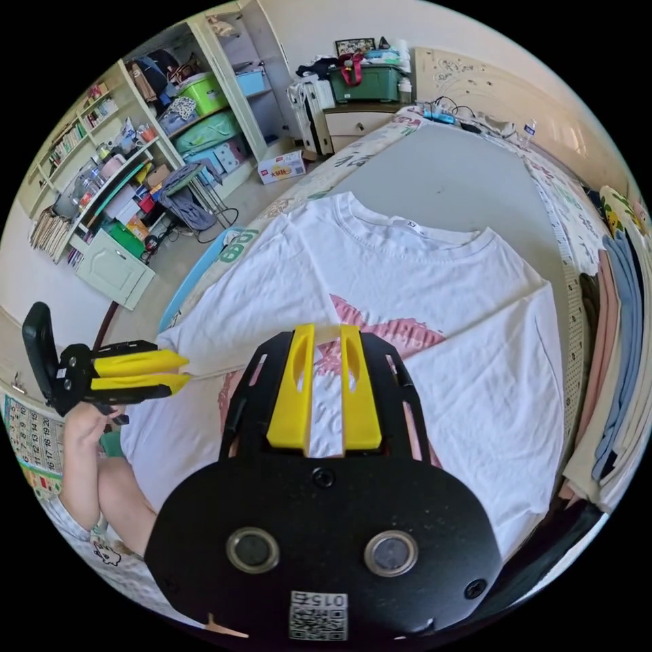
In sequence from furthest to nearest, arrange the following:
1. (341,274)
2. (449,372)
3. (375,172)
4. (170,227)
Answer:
(170,227), (375,172), (341,274), (449,372)

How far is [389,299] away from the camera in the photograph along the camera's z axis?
0.960 ft

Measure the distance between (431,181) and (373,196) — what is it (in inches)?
8.35

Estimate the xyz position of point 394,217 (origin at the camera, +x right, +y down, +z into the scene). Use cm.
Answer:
(14.3, -25.6, 35.9)

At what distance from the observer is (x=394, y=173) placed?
0.453 m

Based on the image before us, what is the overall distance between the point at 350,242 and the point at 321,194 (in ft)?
0.863

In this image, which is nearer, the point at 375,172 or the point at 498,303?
the point at 498,303

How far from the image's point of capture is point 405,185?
16.39 inches

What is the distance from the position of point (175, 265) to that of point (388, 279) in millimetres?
2445

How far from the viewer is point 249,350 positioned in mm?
301

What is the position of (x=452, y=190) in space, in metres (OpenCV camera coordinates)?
(0.350, -0.410, 0.385)

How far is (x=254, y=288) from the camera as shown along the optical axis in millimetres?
352

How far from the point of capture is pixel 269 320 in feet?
1.031

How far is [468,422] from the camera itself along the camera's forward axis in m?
0.201

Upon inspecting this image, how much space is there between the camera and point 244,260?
406mm

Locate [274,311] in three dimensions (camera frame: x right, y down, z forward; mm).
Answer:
(-93, -43, 321)

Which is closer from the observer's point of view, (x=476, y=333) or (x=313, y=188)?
(x=476, y=333)

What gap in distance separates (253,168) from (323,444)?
3388 mm

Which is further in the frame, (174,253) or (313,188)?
(174,253)

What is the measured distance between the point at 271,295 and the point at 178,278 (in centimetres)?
203.9

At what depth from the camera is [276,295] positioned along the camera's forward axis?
0.335m

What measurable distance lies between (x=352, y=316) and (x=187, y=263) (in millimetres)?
2207

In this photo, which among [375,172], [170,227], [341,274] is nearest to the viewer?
[341,274]
